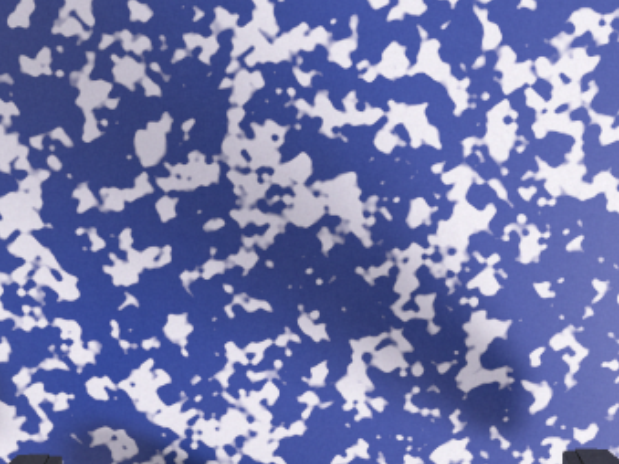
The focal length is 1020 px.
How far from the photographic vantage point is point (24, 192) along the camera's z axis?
0.150m

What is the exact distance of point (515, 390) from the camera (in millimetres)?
159

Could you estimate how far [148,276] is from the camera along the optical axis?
15.3cm

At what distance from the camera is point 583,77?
14.4cm

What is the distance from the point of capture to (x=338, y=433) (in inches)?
6.35

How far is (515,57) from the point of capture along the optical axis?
14.3 cm

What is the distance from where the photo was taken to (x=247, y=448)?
16.2 cm
